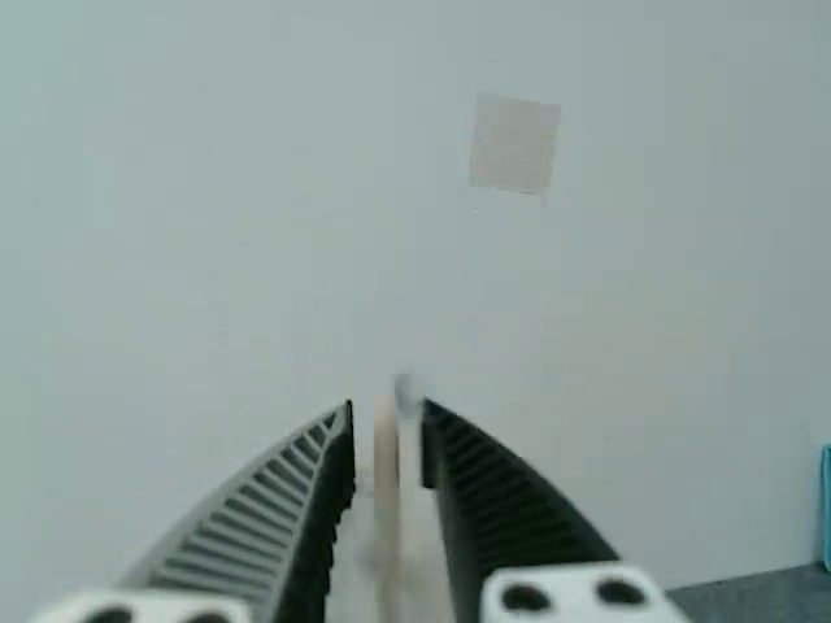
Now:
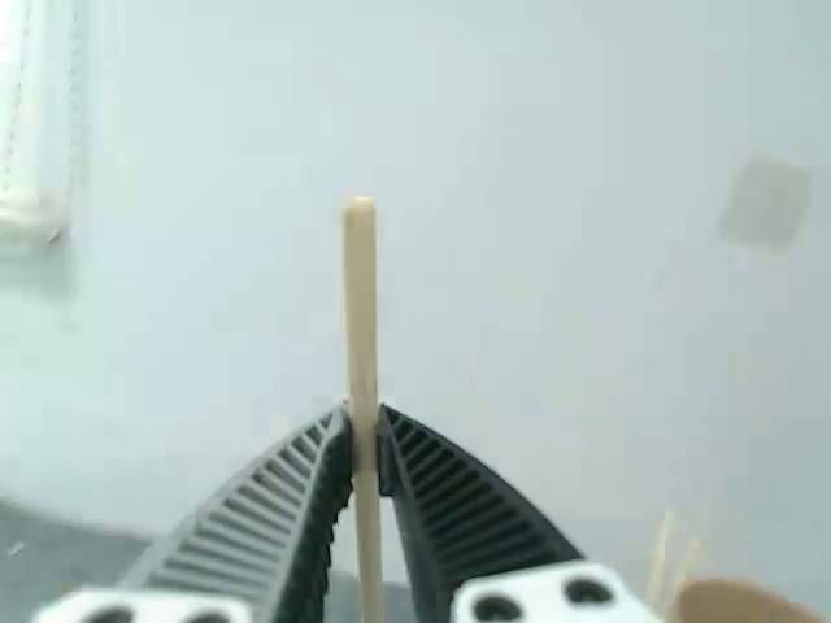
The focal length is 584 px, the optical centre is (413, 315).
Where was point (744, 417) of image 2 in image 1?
[527, 411]
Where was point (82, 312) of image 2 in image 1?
out of view
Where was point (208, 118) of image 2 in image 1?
out of view
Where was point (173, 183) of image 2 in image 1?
out of view
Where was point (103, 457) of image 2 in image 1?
out of view
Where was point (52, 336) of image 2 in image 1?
out of view
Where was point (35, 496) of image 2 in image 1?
out of view
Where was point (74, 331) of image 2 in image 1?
out of view
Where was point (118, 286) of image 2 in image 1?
out of view
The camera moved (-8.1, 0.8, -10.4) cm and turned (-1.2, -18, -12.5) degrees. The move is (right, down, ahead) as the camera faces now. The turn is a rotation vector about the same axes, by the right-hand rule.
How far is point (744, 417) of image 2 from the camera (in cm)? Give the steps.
Match in image 1: (527, 411)
Lens distortion: small
Without the rotation = (527, 411) rotated by (1.2, 18, 12.5) degrees = (708, 455)
Parallax in y = 455 − 417 = 38 px
Pixels from centre = 455 − 315 = 140 px
Depth = (focal length × move down − pixels from centre × move ahead) / parallax = (584 × 0.8 − 140 × (-10.4)) / 38 = (467.2 − (-1456)) / 38 = 1923.2 / 38 = 50.6 cm
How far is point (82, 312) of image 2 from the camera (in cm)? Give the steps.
Match in image 1: out of view, so can't triangulate
Depth by eye ≈ 58.0 cm
